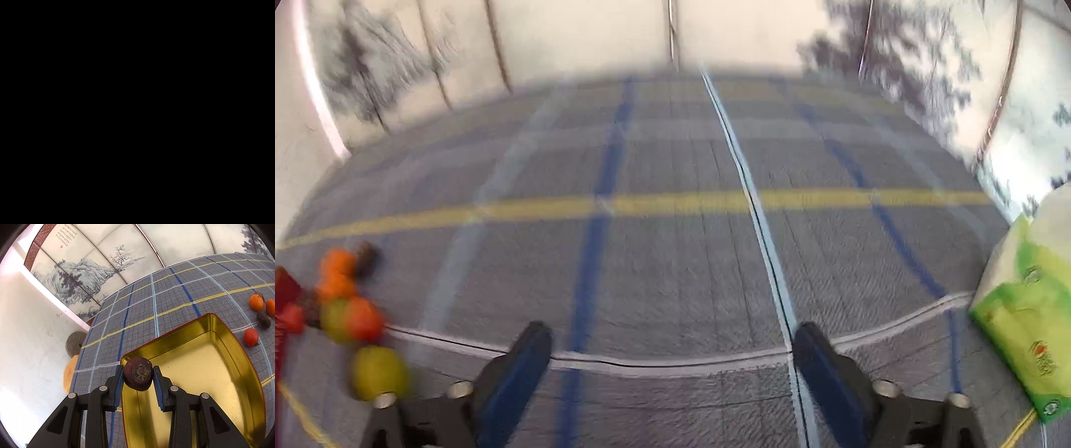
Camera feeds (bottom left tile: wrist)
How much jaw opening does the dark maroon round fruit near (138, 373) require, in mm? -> Probably around 30 mm.
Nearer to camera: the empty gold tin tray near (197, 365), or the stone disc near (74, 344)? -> The empty gold tin tray sits closer.
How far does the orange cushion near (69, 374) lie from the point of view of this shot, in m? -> I'd estimate 0.715 m.
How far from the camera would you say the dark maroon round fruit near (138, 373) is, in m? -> The dark maroon round fruit near (138, 373) sits about 0.099 m away.
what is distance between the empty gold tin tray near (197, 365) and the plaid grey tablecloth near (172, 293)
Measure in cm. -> They're about 23.0 cm apart.
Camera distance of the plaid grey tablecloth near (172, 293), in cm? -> I'd estimate 28.7 cm.
